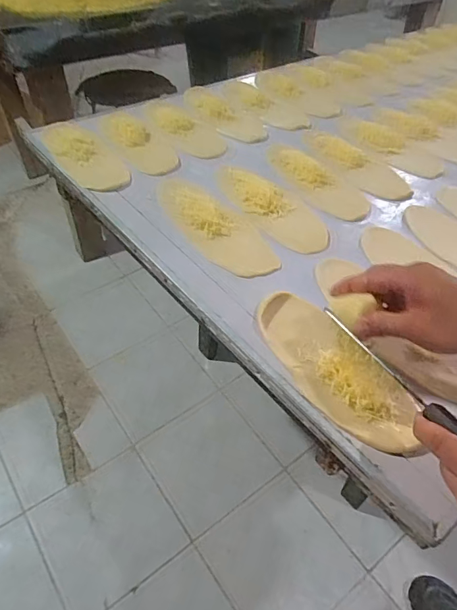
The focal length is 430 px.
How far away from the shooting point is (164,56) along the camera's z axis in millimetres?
1572

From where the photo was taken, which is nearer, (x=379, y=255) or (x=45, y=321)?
(x=379, y=255)

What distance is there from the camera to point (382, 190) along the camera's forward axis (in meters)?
0.68

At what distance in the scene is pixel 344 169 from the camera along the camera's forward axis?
0.71 m

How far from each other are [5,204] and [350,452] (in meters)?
2.10

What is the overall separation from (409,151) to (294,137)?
20.6cm

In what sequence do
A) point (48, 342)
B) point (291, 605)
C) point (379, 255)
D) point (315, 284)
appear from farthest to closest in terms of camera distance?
point (48, 342) > point (291, 605) > point (379, 255) > point (315, 284)

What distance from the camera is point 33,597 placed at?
3.157ft

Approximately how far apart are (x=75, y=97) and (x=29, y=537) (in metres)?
1.38

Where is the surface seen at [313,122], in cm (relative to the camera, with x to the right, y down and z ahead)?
(16.1, -34.5, 81.0)

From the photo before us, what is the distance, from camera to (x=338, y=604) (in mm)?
1007

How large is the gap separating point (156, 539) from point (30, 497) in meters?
0.34

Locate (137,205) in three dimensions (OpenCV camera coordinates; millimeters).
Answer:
(-129, -142, 610)

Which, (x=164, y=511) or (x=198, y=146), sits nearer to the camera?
(x=198, y=146)

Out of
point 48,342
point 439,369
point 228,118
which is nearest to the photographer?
point 439,369

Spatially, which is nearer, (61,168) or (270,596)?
(61,168)

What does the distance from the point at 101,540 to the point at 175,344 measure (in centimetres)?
54.8

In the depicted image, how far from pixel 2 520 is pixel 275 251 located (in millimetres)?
1002

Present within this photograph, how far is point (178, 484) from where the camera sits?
3.862ft

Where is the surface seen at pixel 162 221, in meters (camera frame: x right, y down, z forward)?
(-0.091, -0.115, 0.588)

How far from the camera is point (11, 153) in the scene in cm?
222.8

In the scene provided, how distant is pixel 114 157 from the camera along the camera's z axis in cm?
68.4

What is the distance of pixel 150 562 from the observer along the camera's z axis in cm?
104.2
